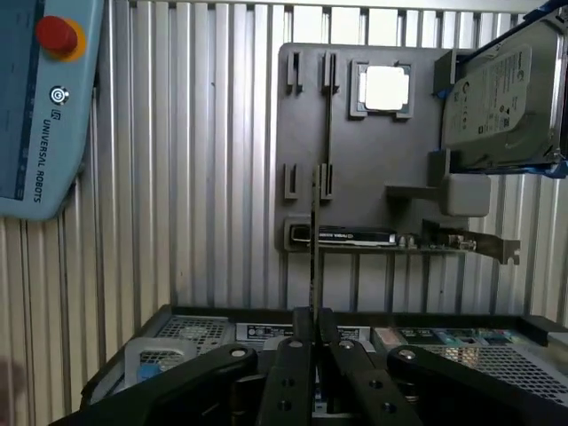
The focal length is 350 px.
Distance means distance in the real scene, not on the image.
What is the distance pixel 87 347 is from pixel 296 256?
0.251 m

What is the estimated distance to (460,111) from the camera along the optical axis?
1.071 feet

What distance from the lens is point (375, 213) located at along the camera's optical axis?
37.1cm

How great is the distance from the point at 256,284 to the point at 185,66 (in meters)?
0.242

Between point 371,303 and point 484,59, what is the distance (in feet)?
0.852

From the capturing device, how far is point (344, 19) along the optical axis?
0.362m

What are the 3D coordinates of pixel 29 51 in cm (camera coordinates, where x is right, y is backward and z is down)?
(-23.2, -31.7, -15.2)

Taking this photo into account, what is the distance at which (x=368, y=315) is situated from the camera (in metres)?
0.371

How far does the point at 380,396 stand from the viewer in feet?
0.253

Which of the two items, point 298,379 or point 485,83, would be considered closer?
point 298,379

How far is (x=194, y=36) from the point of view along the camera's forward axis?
0.360 meters

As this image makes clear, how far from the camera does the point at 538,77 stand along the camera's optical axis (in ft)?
0.767

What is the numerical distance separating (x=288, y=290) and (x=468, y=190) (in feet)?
0.705

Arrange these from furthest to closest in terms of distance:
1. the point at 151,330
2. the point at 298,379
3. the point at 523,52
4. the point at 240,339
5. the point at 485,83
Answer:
the point at 240,339 → the point at 151,330 → the point at 485,83 → the point at 523,52 → the point at 298,379

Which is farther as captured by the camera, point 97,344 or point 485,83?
point 97,344

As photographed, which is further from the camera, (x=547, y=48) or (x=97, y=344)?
(x=97, y=344)

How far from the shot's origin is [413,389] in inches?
3.78

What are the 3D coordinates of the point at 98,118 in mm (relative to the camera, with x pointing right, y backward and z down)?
(-194, -364, -104)

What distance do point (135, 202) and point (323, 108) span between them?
0.727 feet

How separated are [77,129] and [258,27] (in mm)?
206

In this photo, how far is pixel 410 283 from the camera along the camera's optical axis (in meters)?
0.387

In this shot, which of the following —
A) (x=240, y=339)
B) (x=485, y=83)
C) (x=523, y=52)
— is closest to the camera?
(x=523, y=52)

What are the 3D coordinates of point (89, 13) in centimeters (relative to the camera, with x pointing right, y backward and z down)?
(-17.5, -31.2, -18.4)
